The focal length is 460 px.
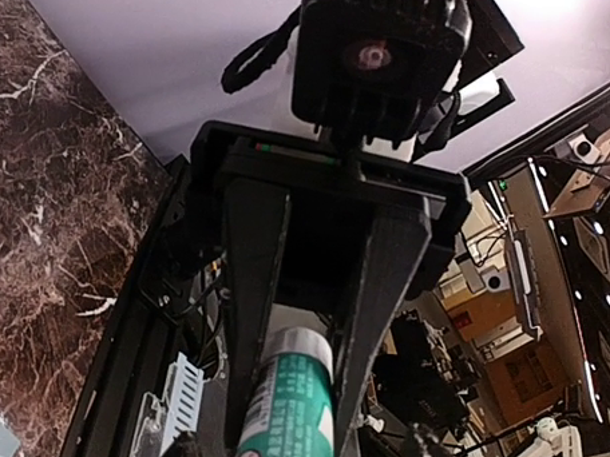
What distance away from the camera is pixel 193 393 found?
1.417ft

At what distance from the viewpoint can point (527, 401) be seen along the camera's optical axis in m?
4.63

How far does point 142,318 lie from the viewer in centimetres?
42.9

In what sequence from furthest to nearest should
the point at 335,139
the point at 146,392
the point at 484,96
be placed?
the point at 484,96 > the point at 146,392 > the point at 335,139

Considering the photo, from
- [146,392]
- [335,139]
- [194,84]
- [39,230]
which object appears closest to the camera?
[335,139]

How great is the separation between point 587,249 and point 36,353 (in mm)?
6015

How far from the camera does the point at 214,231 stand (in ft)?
0.60

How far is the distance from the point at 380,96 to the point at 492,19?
0.10 m

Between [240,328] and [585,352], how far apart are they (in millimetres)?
6089

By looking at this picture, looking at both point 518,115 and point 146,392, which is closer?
point 146,392

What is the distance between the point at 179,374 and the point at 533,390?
5397 millimetres

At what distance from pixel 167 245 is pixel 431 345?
11.007ft

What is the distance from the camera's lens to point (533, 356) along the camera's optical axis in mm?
5005

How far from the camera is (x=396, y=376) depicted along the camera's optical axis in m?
3.38

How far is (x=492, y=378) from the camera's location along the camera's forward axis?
4.95 metres

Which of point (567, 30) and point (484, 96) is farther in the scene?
point (567, 30)

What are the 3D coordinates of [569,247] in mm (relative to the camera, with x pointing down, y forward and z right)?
(292, 5446, 3525)

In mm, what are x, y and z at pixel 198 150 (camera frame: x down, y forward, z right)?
(-27, 158, -38)

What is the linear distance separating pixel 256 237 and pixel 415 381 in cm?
347.0

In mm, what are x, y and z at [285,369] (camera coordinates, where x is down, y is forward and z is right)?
(37, 118, -5)

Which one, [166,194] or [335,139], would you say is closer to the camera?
[335,139]

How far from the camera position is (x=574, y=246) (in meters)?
5.31

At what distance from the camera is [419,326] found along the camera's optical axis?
142.88 inches
